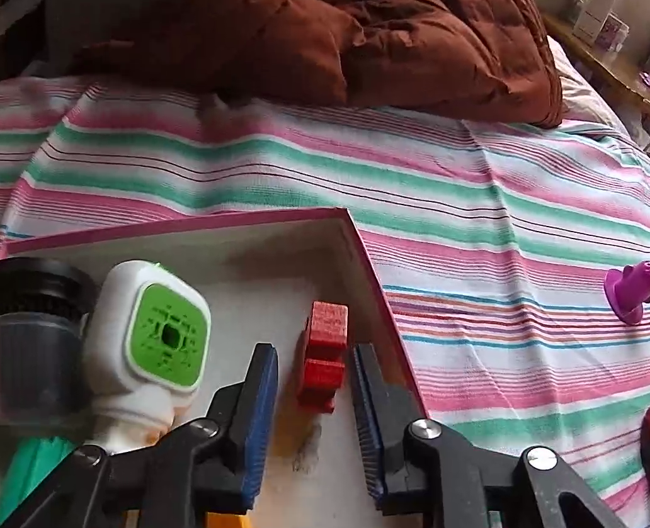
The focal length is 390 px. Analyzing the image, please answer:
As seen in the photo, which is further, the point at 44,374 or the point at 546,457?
the point at 44,374

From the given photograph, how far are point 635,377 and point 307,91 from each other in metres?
0.350

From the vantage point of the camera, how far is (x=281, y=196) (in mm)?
236

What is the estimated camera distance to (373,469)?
0.250ft

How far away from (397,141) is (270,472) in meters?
0.257

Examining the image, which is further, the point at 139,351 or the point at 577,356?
the point at 577,356

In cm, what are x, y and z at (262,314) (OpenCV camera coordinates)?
(-3.1, 2.5, 19.0)

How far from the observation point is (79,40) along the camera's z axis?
649 mm

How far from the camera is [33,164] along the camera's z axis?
208mm

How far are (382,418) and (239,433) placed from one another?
33 mm

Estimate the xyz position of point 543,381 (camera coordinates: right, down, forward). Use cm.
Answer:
(13.1, 7.1, 19.9)

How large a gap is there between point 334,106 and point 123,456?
11.88 inches

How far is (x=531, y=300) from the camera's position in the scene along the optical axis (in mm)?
232

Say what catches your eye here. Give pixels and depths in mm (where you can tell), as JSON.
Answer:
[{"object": "red block", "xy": [324, 353], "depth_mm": 153}, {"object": "striped bed", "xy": [480, 201], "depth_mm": 282}, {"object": "pink-rimmed tray", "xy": [378, 279]}, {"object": "dark grey canister", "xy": [34, 347], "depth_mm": 116}]

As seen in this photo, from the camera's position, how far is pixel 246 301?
192 millimetres

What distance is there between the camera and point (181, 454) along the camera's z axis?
0.224 feet

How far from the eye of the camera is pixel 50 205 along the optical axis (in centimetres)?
20.2

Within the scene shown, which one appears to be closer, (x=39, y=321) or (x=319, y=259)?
(x=39, y=321)
